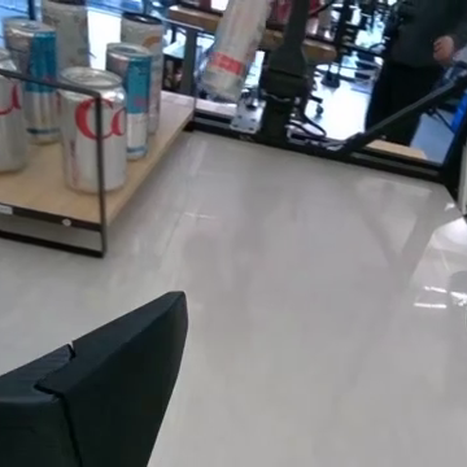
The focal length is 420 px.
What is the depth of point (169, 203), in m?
0.59
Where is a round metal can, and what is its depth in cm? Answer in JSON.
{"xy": [126, 56], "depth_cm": 48.4}
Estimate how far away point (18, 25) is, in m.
0.47
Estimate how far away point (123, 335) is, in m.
0.08
